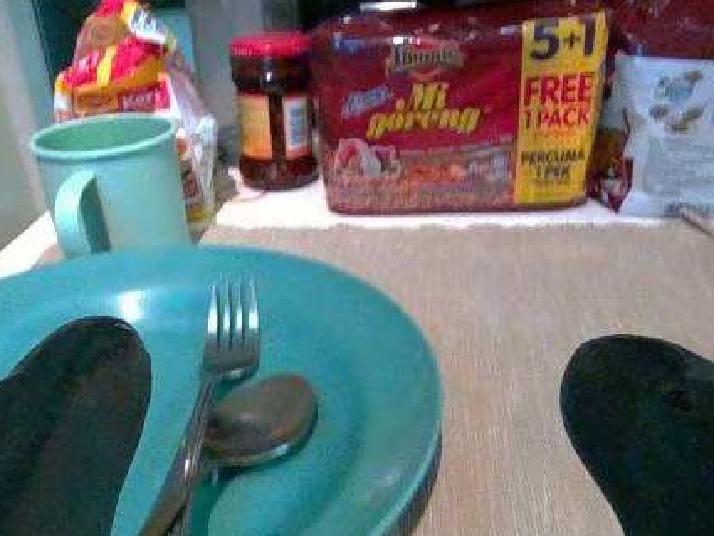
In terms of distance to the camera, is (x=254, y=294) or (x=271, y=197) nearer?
(x=254, y=294)

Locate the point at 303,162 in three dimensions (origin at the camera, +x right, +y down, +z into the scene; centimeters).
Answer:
(-4.0, -7.8, 50.4)

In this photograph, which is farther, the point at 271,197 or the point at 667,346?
the point at 271,197

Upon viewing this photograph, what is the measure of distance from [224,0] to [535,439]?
1.359 feet

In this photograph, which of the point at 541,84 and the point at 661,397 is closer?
the point at 661,397

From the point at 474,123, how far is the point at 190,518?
31.2cm

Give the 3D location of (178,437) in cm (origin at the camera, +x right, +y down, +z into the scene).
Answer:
(-6.7, 6.4, 24.9)

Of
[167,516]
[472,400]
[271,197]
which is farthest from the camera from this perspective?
[271,197]

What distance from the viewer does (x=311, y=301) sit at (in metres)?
0.298

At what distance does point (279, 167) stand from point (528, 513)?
33.8 cm

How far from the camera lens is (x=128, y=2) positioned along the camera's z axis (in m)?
0.433

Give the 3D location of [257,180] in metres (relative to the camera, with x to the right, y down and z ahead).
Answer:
(-0.074, -0.065, 0.506)

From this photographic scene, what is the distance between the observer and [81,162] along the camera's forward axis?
0.340 meters

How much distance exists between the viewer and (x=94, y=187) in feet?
1.125

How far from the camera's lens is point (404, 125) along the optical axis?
1.417 feet

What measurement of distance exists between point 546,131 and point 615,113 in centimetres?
4.5

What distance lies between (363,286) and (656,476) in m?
0.215

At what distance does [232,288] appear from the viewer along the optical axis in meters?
0.315

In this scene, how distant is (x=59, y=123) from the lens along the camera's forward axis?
1.310ft

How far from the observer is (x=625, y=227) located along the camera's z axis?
419mm

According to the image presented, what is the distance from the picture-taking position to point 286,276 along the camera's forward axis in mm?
310

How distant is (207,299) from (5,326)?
9.1 centimetres

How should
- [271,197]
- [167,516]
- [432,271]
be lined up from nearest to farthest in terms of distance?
[167,516] → [432,271] → [271,197]
